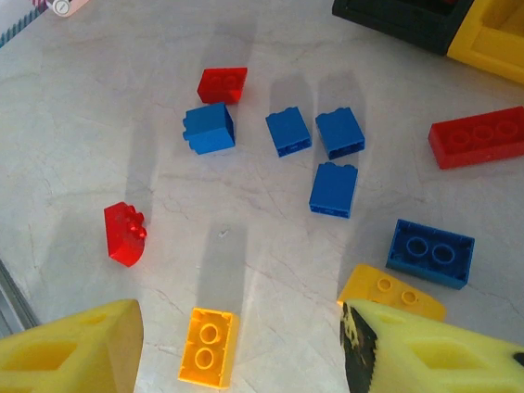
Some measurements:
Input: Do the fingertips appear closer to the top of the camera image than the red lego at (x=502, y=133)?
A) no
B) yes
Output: A
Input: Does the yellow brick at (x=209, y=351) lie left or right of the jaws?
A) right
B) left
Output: B
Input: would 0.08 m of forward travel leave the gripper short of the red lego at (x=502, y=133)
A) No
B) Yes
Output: B
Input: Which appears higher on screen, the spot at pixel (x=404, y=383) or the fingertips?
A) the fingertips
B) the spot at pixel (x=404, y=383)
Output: A
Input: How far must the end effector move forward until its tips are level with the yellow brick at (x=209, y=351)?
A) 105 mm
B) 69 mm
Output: A
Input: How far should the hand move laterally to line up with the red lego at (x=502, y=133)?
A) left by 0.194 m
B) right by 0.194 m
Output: B
